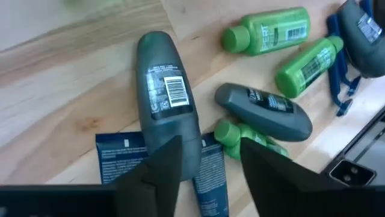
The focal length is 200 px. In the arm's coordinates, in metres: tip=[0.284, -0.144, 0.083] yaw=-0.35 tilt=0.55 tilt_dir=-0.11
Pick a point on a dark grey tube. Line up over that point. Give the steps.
Dark grey tube: at (165, 103)
Where the gripper would land: (183, 127)
Offset right in the picture ≈ -0.011 m
Offset up in the picture ≈ 0.017 m
Picture right, in the arm's axes = (cos(yaw), sin(yaw)) = (cos(-0.35), sin(-0.35)) = (0.939, -0.343)
Picture up, in the arm's axes = (-sin(yaw), cos(yaw)) = (0.343, 0.939)
Move = offset right × picture right + offset up × picture up = -0.011 × (0.939, -0.343) + 0.017 × (0.343, 0.939) = (-0.004, 0.020) m
Target = tip + move = (0.284, -0.144) + (-0.004, 0.020) = (0.280, -0.124) m
Distance to move = √((-0.004)² + 0.020²) = 0.02040 m
Lined up before moving (within 0.02 m)? 0.02040 ≥ 0.02, so no
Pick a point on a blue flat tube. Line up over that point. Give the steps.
Blue flat tube: at (120, 158)
Where the gripper would land: (183, 127)
Offset right in the picture ≈ -0.040 m
Offset up in the picture ≈ -0.028 m
Picture right, in the arm's axes = (cos(yaw), sin(yaw)) = (cos(-0.35), sin(-0.35)) = (0.939, -0.343)
Picture up, in the arm's axes = (-sin(yaw), cos(yaw)) = (0.343, 0.939)
Move = offset right × picture right + offset up × picture up = -0.040 × (0.939, -0.343) + (-0.028) × (0.343, 0.939) = (-0.047, -0.013) m
Target = tip + move = (0.284, -0.144) + (-0.047, -0.013) = (0.237, -0.157) m
Distance to move = √((-0.047)² + (-0.013)²) = 0.049 m
Lined up before moving (within 0.02 m)? 0.049 ≥ 0.02, so no
